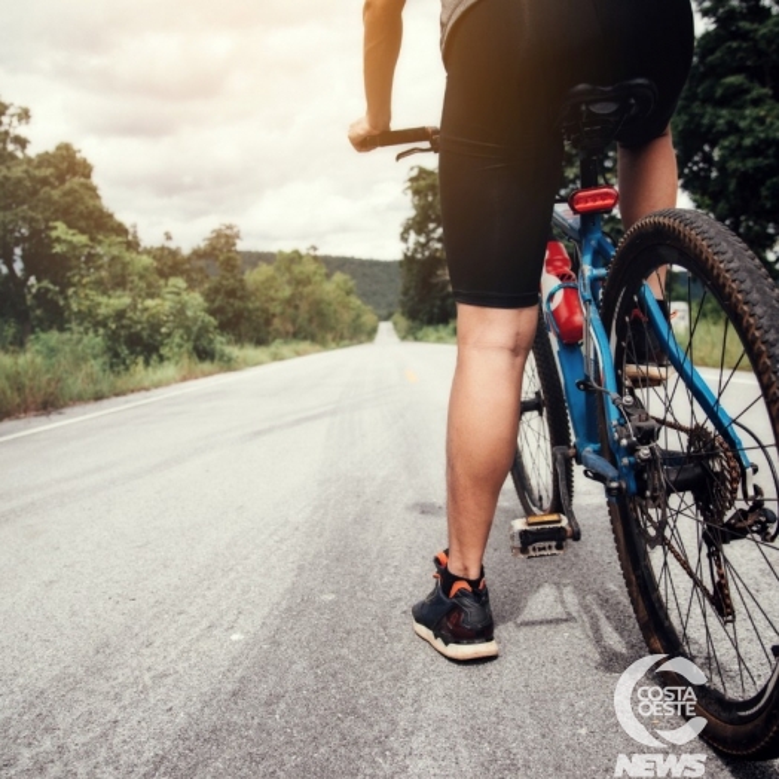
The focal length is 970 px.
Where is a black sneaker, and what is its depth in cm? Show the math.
Location: (457, 619)
Opposite edges: (434, 561), (480, 657)
Apparent span = √((480 − 434)² + (657 − 561)²) = 106 px
True span ≈ 15.9 cm
Depth = focal length × true span / apparent span = 970 × 15.9 / 106 = 145.5 cm
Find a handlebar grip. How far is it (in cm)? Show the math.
Location: (402, 137)
Opposite edges: (364, 141), (437, 133)
Apparent span = √((437 − 364)² + (141 − 133)²) = 73 px
True span ≈ 11.9 cm
Depth = focal length × true span / apparent span = 970 × 11.9 / 73 = 158.1 cm
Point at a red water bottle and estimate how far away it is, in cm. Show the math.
Location: (561, 295)
Opposite edges: (552, 241), (570, 342)
Apparent span = √((570 − 552)² + (342 − 241)²) = 103 px
True span ≈ 17.1 cm
Depth = focal length × true span / apparent span = 970 × 17.1 / 103 = 161.0 cm
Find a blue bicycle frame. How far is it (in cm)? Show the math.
Location: (599, 366)
Opposite edges: (567, 208), (635, 494)
Apparent span = √((635 − 567)² + (494 − 208)²) = 294 px
True span ≈ 45.1 cm
Depth = focal length × true span / apparent span = 970 × 45.1 / 294 = 148.8 cm
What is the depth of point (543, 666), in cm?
139.4
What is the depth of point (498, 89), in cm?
132.1
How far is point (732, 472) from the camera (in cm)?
122.3
